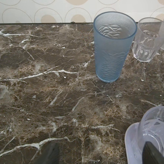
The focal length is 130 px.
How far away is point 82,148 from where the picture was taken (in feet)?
0.855

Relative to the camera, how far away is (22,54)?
0.403 meters

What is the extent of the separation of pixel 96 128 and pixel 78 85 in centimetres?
10.7

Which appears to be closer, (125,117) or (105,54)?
(105,54)

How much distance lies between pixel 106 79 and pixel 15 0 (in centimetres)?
40.2

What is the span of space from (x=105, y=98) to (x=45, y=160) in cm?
24.4

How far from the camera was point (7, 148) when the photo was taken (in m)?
0.274

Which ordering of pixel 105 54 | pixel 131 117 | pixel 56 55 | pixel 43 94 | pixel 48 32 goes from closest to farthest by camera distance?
pixel 105 54 → pixel 131 117 → pixel 43 94 → pixel 56 55 → pixel 48 32

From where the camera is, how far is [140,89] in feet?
1.037

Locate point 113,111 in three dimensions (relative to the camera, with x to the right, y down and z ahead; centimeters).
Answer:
(7.3, 6.3, 29.3)

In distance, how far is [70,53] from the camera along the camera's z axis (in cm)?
39.5

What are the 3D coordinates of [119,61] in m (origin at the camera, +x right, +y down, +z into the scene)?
(0.079, -0.041, 0.260)

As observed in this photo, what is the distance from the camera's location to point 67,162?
0.251 m

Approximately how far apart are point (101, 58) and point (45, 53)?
20.0 cm

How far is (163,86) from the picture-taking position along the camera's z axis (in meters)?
0.315

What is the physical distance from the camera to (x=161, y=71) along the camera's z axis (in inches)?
13.39

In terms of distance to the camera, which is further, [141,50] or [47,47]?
[47,47]

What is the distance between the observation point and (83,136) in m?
0.270

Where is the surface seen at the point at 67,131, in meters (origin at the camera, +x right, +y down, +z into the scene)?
(-0.028, 0.094, 0.281)

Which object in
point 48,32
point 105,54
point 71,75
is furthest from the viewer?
point 48,32

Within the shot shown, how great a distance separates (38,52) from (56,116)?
0.200 meters

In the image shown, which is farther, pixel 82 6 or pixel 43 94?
pixel 82 6

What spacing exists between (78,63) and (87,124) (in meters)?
0.166
